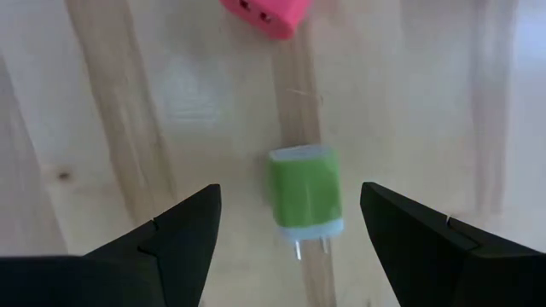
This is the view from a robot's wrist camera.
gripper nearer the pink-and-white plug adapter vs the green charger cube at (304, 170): green charger cube
